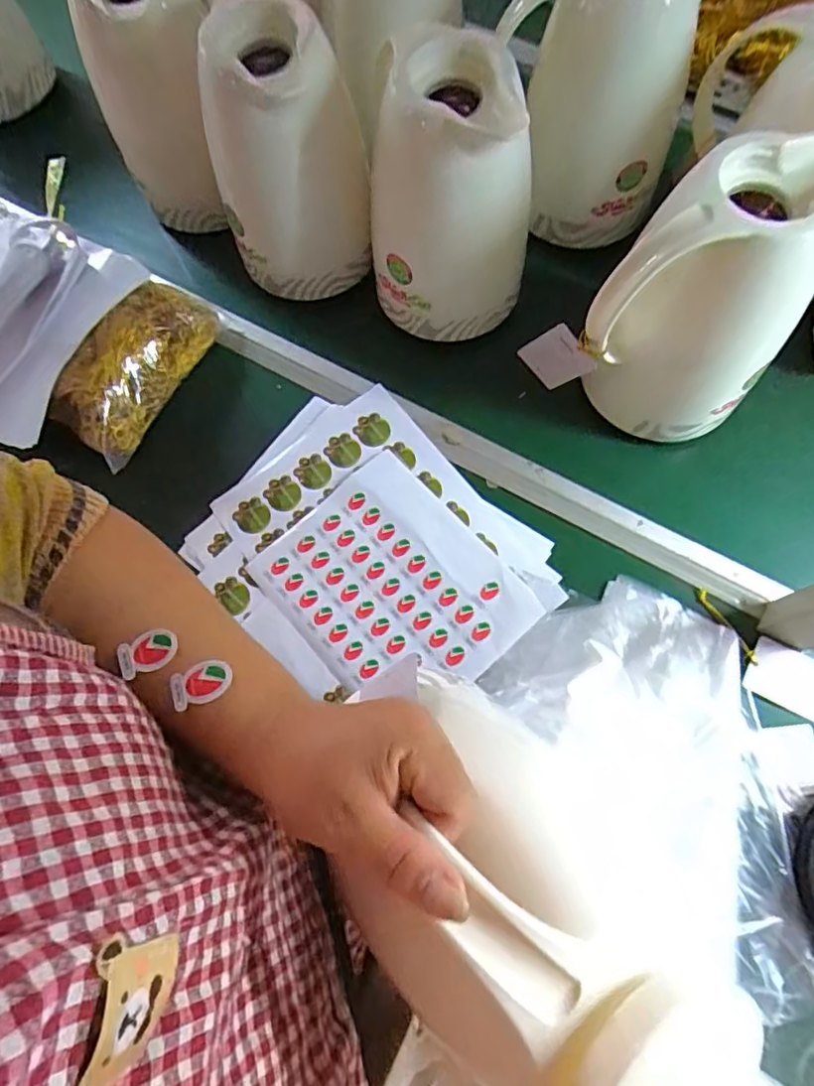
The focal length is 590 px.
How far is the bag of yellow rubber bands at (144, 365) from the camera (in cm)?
60.8
